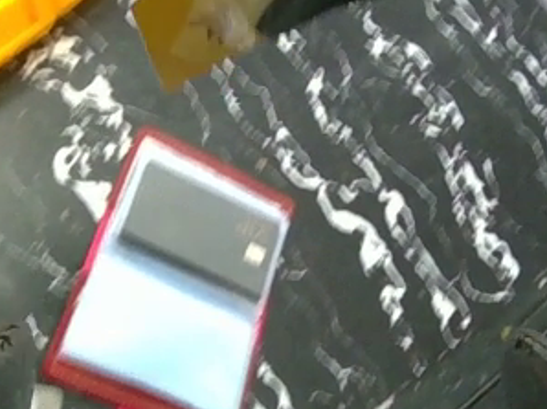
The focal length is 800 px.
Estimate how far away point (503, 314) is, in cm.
55.4
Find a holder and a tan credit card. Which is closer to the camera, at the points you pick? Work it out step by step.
Holder: pixel (171, 288), depth ~ 41.8 cm
Tan credit card: pixel (212, 0), depth ~ 28.0 cm
Compare the depths: 28.0 < 41.8
Closer to the camera: tan credit card
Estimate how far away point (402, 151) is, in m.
0.57
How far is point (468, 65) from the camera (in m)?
0.65
